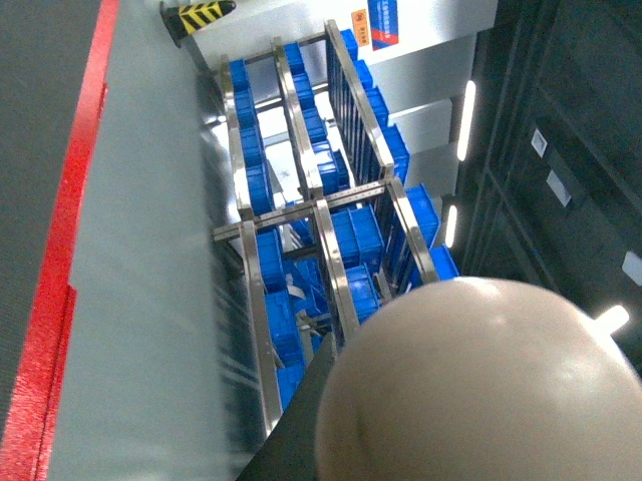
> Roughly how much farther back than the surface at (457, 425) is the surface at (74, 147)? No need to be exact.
286 mm
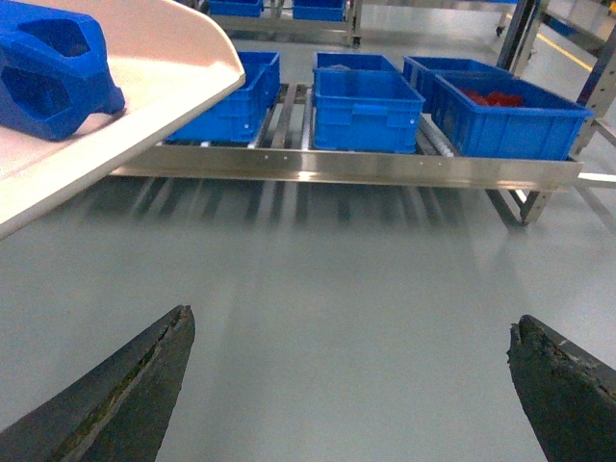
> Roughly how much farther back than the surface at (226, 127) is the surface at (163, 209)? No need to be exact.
290 mm
